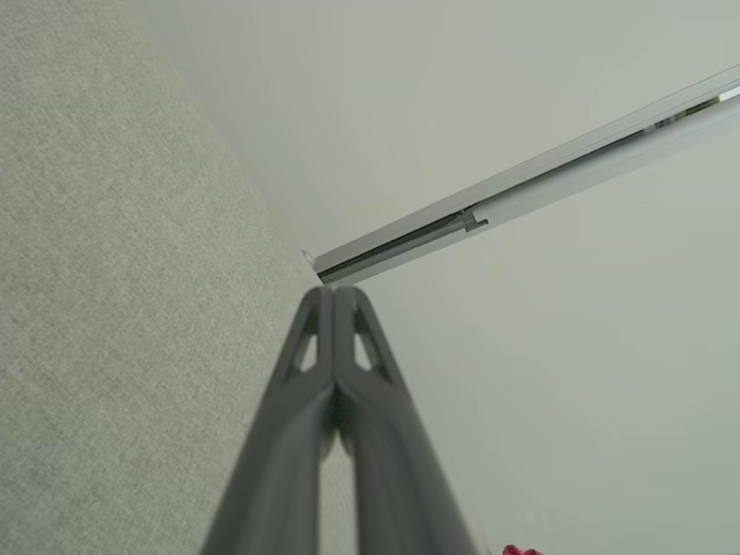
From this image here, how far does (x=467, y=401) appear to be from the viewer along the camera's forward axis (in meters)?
1.00

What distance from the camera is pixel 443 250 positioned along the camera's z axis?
0.84 metres

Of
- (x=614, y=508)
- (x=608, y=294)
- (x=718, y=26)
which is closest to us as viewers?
(x=718, y=26)

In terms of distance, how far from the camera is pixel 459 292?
879mm

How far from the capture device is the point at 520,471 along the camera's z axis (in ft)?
3.54

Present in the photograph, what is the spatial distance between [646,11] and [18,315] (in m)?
0.75

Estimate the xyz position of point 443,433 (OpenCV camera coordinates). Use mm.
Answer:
(149, 316, 1041)

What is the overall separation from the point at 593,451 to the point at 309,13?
37.05 inches

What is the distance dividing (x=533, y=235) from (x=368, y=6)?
1.338 ft

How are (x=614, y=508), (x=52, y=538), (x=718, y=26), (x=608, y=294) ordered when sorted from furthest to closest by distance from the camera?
(x=614, y=508)
(x=608, y=294)
(x=718, y=26)
(x=52, y=538)

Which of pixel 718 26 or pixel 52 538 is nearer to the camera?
pixel 52 538

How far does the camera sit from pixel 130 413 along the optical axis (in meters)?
0.20

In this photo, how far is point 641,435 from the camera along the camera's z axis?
998mm

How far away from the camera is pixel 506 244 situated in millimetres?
828

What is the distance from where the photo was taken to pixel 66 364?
0.18 m

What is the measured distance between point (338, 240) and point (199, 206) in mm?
523

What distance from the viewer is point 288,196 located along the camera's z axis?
800 mm

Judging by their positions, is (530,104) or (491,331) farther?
(491,331)

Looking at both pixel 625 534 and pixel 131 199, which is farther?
pixel 625 534

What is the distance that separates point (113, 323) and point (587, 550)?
1.32 m

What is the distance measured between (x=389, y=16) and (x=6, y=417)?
65.5cm

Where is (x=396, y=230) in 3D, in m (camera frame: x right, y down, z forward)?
(0.041, -0.075, 0.825)

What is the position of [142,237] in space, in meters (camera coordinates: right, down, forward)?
(-0.112, -0.020, 0.248)
